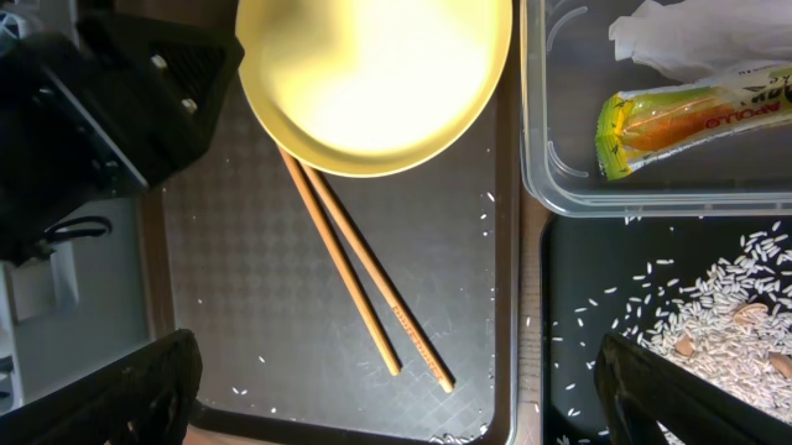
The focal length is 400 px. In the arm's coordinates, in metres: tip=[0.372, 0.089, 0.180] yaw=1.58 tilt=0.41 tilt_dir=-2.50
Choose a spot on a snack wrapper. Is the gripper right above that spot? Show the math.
Snack wrapper: pixel (658, 121)
Going straight down, the gripper lands at: (462, 245)
Gap right in the image ≈ 0.107 m
Gap up in the image ≈ 0.077 m
Image right, in the arm's axes = (cos(yaw), sin(yaw)) = (cos(1.58), sin(1.58)) = (-0.009, 1.000)
Image up, in the arm's axes = (-sin(yaw), cos(yaw)) = (-1.000, -0.009)
Move = gap right × image right + gap up × image up = 0.107 × (-0.009, 1.000) + 0.077 × (-1.000, -0.009) = (-0.078, 0.106) m
Goal = tip + move = (0.372, 0.089) + (-0.078, 0.106) = (0.294, 0.195) m
Length of the move = √((-0.078)² + 0.106²) = 0.132 m
Lined up (within 0.02 m)? 0.132 ≥ 0.02, so no
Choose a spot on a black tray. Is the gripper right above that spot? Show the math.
Black tray: pixel (598, 251)
Going straight down, the gripper lands at: (462, 245)
Gap right in the image ≈ 0.085 m
Gap up in the image ≈ 0.000 m
Image right, in the arm's axes = (cos(yaw), sin(yaw)) = (cos(1.58), sin(1.58)) = (-0.009, 1.000)
Image up, in the arm's axes = (-sin(yaw), cos(yaw)) = (-1.000, -0.009)
Move = gap right × image right + gap up × image up = 0.085 × (-0.009, 1.000) + 0.000 × (-1.000, -0.009) = (-0.001, 0.085) m
Goal = tip + move = (0.372, 0.089) + (-0.001, 0.085) = (0.371, 0.174) m
Length of the move = √((-0.001)² + 0.085²) = 0.085 m
Lined up (within 0.02 m)? 0.085 ≥ 0.02, so no
